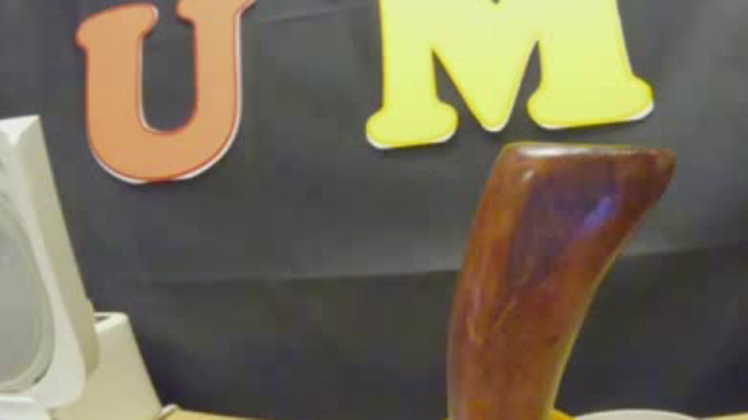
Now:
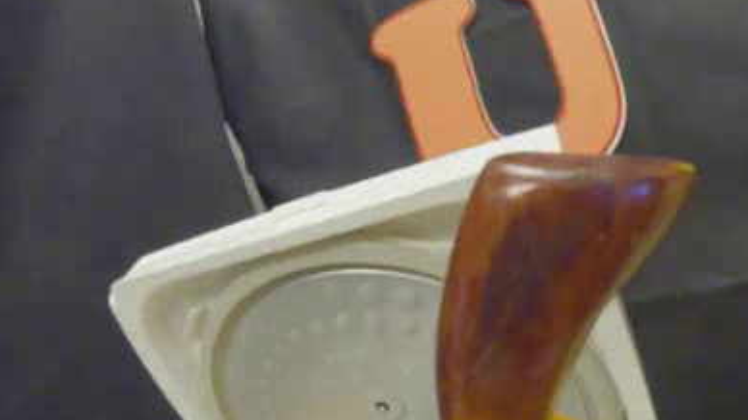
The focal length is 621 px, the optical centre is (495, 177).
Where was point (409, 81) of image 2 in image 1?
[94, 69]
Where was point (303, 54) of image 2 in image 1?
[28, 32]
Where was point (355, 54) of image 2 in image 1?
[64, 38]
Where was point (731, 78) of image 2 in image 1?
[321, 115]
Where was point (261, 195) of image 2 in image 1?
out of view
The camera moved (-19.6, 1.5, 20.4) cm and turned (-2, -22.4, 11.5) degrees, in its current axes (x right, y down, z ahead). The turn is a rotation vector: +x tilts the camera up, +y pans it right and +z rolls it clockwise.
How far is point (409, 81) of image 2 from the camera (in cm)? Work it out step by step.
Same point in image 1: (94, 69)
Lens distortion: too large to triangulate
Depth ≈ 78.5 cm
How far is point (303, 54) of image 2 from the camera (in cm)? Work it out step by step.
Same point in image 1: (28, 32)
Lens distortion: too large to triangulate
Depth ≈ 82.8 cm
